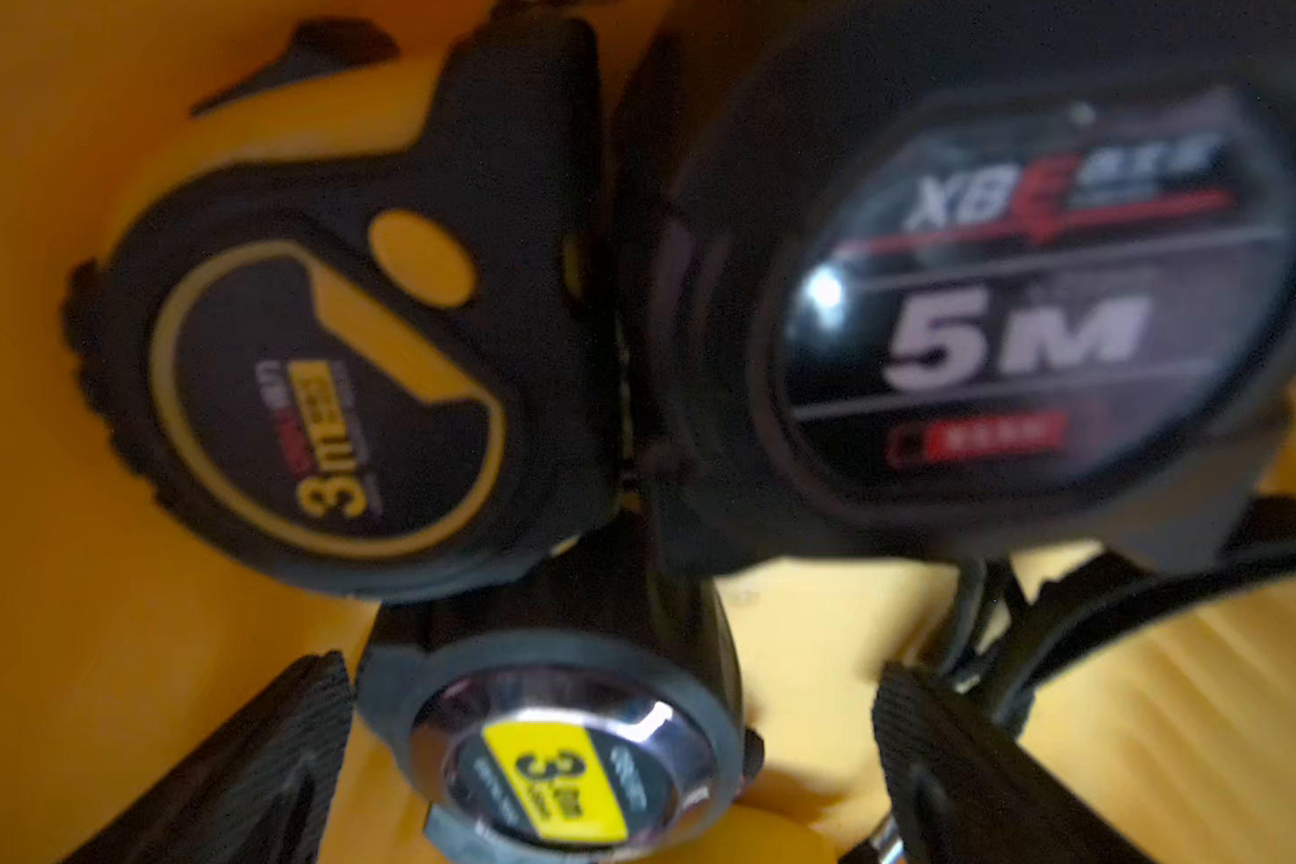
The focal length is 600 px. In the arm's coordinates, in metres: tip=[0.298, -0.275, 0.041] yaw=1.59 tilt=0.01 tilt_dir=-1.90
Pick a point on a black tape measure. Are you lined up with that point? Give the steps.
Black tape measure: at (343, 330)
Where the gripper would land: (620, 694)
Error right in the image ≈ -0.028 m
Error up in the image ≈ 0.063 m
Image right, in the arm's axes = (cos(yaw), sin(yaw)) = (cos(1.59), sin(1.59)) = (-0.019, 1.000)
Image up, in the arm's axes = (-sin(yaw), cos(yaw)) = (-1.000, -0.019)
Move = error right × image right + error up × image up = -0.028 × (-0.019, 1.000) + 0.063 × (-1.000, -0.019) = (-0.062, -0.029) m
New position = tip + move = (0.298, -0.275) + (-0.062, -0.029) = (0.236, -0.304) m
Distance to move = √((-0.062)² + (-0.029)²) = 0.068 m
Lined up (within 0.02 m)? 0.068 ≥ 0.02, so no
